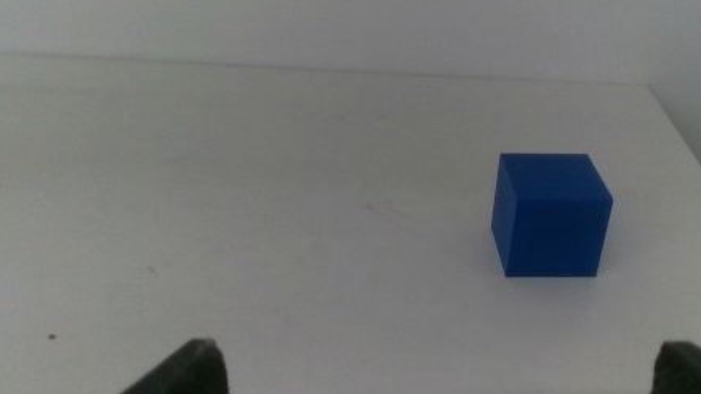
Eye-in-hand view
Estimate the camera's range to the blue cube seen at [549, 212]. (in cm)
Roughly 37.3 centimetres.
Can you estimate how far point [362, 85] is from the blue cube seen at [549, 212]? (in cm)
Roughly 27.8 centimetres.
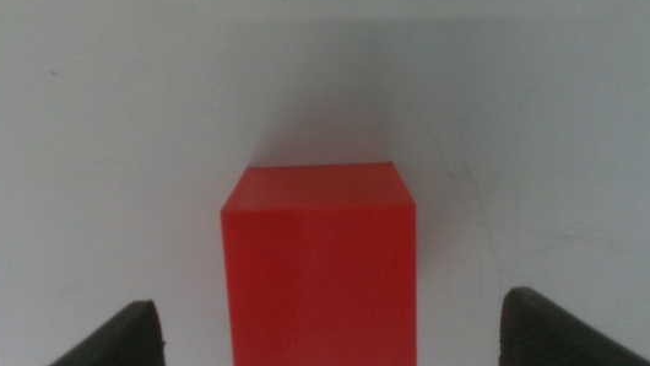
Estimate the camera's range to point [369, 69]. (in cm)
Roughly 17.8 centimetres.
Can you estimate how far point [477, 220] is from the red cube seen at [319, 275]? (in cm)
Roughly 7.0 centimetres.
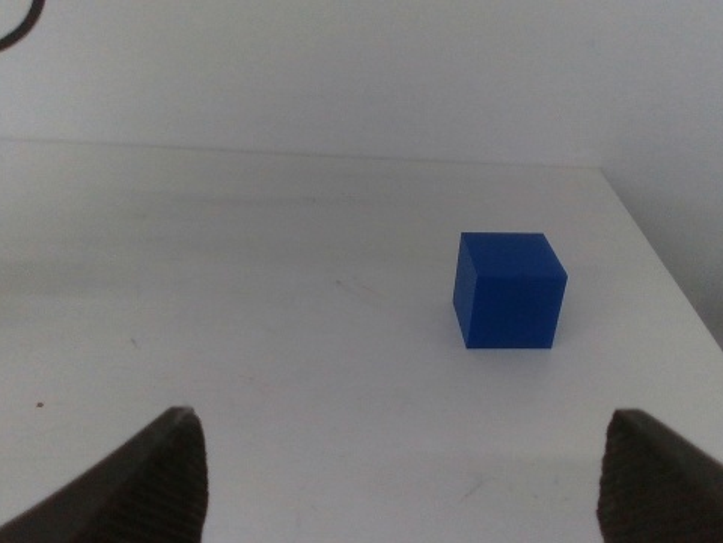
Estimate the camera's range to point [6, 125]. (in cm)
Roughly 64.6 centimetres.
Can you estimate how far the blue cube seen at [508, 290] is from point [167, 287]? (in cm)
Roughly 21.4 centimetres.
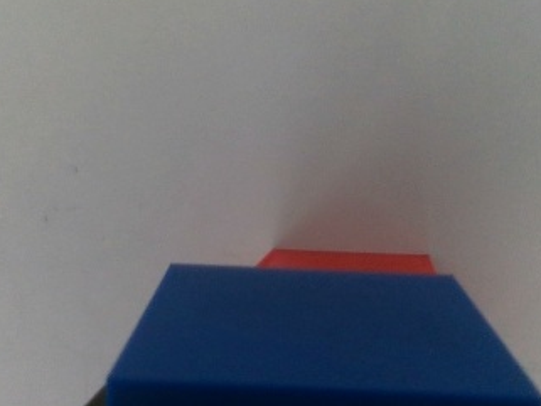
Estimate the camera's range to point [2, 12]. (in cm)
Roughly 23.2 centimetres.
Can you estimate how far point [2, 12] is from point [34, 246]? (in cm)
Roughly 7.1 centimetres.
